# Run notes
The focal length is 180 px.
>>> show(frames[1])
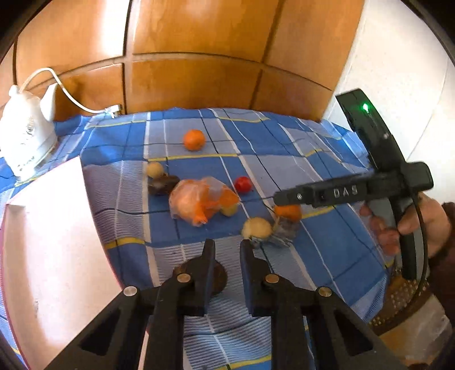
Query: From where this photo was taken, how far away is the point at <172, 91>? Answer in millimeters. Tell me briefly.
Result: Roughly 398 millimeters.
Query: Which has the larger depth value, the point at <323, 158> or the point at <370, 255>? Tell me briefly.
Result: The point at <323, 158> is the more distant one.
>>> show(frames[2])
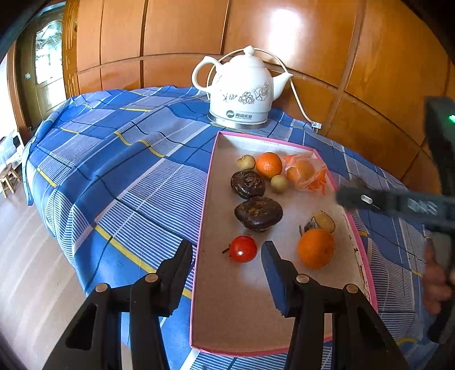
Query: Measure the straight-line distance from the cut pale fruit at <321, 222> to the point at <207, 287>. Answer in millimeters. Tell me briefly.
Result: About 141 millimeters apart.
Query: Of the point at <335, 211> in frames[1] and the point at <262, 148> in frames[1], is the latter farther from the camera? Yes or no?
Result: yes
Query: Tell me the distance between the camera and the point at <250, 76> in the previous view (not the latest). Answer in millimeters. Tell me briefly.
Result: 432 millimeters or so.
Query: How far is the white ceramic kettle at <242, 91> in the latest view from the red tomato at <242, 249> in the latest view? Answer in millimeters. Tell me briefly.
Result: About 311 millimeters, straight-line.
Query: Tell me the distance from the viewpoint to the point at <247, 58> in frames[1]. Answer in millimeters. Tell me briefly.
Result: Roughly 380 millimeters from the viewpoint.
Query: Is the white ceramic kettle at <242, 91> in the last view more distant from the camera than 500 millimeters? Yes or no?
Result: no
